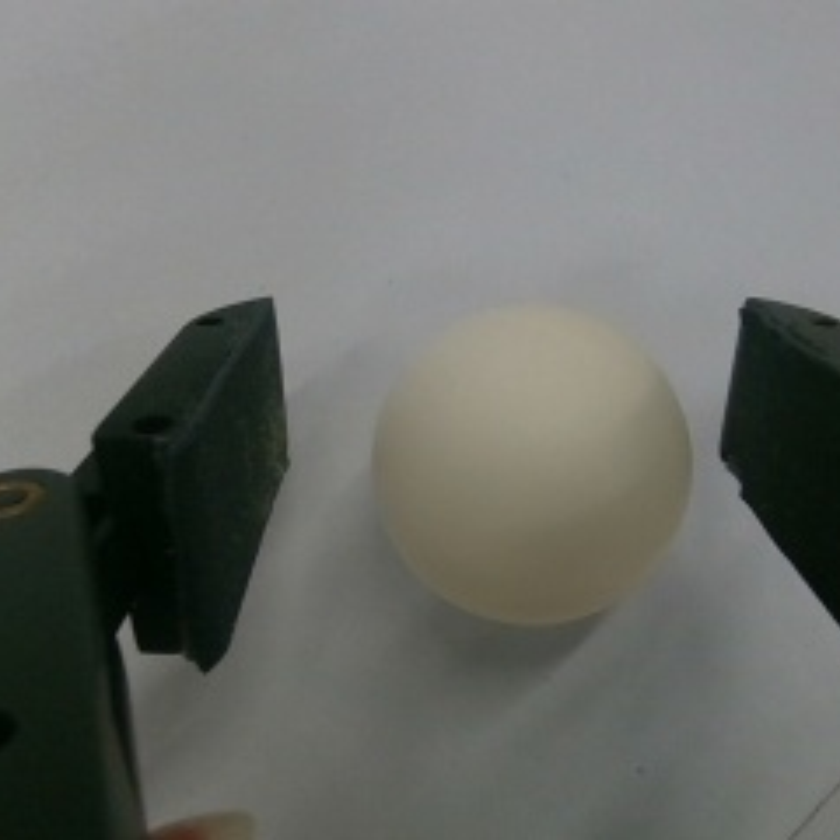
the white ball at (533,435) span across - 3.7 cm.
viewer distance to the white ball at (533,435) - 8.0 cm.
